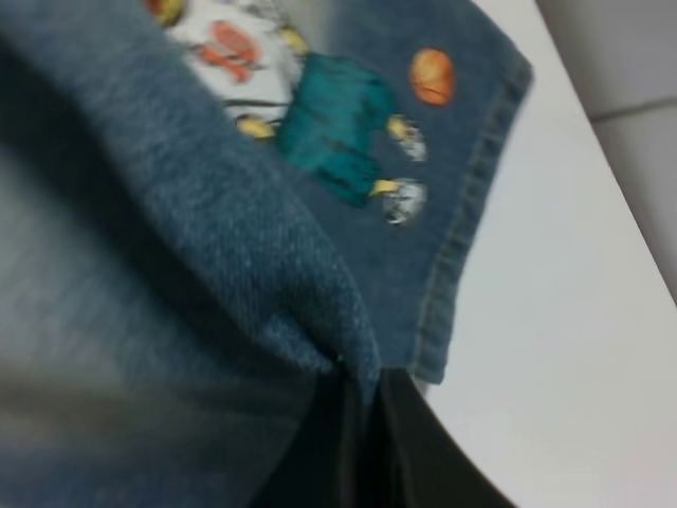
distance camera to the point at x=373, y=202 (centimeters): 30.5
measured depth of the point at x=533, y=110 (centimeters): 38.0
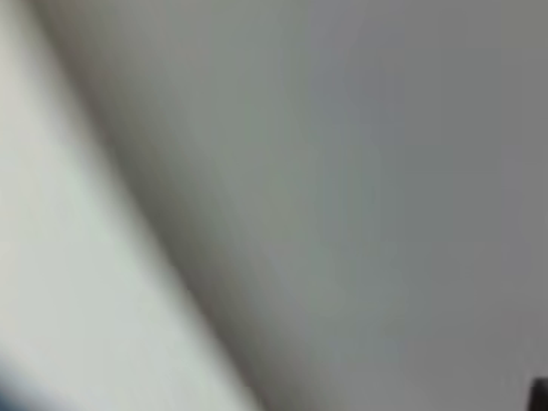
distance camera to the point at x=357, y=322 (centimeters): 35.8
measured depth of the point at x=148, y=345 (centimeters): 34.5
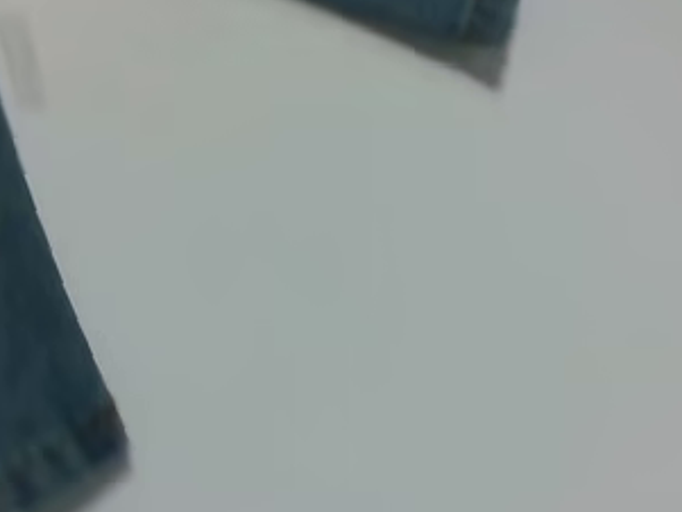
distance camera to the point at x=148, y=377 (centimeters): 41.1
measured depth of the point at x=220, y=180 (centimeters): 44.1
